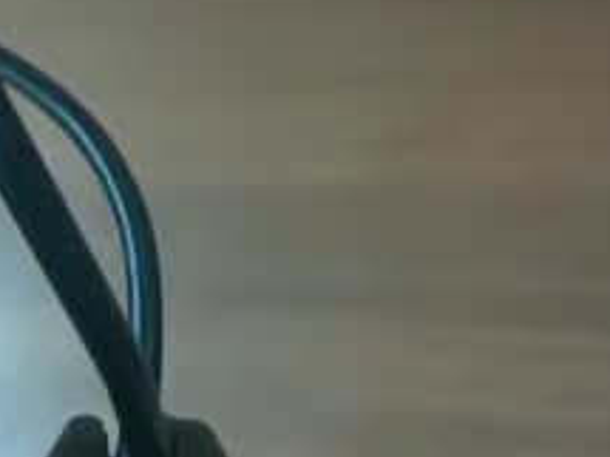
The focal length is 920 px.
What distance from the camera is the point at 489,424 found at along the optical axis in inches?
13.46

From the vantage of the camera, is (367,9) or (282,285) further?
(367,9)

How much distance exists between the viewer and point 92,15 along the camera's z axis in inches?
16.81

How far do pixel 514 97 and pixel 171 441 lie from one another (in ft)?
1.036

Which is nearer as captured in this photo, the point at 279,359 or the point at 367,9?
the point at 279,359

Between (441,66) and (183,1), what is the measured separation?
123 millimetres

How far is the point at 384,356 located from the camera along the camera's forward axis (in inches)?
13.97

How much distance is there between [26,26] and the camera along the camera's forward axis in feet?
1.415

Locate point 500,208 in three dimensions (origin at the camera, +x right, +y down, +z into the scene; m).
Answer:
(0.072, -0.009, 0.365)

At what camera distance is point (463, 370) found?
0.349 m

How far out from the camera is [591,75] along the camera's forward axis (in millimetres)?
376

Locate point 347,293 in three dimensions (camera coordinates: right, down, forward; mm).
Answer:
(15, 24, 364)

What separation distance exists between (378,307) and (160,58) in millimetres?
150

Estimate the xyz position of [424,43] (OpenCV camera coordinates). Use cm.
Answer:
(4.9, -7.8, 39.3)

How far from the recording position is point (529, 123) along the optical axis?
0.374 metres

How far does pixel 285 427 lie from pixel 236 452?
2.0cm

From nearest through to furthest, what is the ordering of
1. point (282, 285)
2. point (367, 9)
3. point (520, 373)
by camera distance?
point (520, 373) → point (282, 285) → point (367, 9)

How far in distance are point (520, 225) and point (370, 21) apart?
108mm

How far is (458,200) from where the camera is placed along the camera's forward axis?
369mm

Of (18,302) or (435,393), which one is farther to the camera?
(18,302)

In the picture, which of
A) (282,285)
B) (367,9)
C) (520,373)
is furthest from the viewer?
(367,9)

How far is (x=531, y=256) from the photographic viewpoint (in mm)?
358

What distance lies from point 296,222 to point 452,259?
0.061m
